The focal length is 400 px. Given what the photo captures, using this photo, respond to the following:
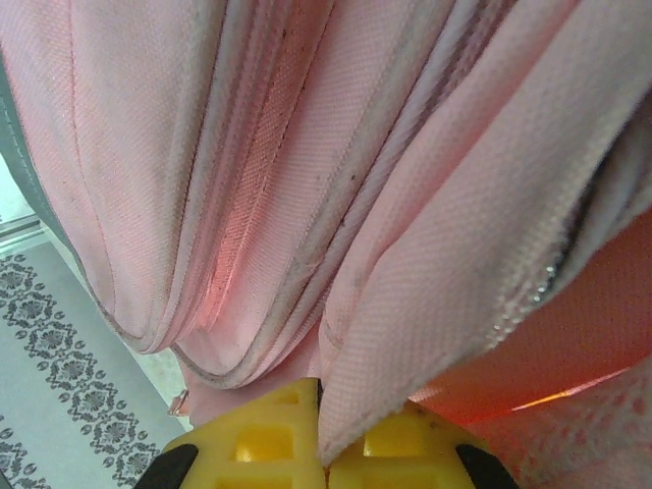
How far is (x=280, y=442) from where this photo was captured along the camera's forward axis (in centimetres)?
7.4

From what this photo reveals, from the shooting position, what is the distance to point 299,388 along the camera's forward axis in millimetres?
84

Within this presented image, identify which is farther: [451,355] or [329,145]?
[329,145]

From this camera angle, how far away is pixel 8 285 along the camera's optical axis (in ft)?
2.09

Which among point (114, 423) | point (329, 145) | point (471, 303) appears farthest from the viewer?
point (114, 423)

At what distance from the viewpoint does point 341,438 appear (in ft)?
0.22

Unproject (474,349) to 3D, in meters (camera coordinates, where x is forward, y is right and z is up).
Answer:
(0.063, 0.023, -0.016)

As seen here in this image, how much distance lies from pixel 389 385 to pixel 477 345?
1.6 cm

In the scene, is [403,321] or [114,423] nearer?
[403,321]

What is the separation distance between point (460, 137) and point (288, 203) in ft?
0.15

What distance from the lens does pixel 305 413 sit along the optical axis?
0.08 meters

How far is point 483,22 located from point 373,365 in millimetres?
60

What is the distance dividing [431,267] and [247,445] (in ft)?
0.15

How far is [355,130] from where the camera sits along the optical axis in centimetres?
8.2

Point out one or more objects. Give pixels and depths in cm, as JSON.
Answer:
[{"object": "backpack", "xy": [408, 337], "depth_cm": 6.6}]

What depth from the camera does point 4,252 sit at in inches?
25.58

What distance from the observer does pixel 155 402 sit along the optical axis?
0.66 m

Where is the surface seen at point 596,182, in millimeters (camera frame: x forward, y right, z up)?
(56, 38, 9)
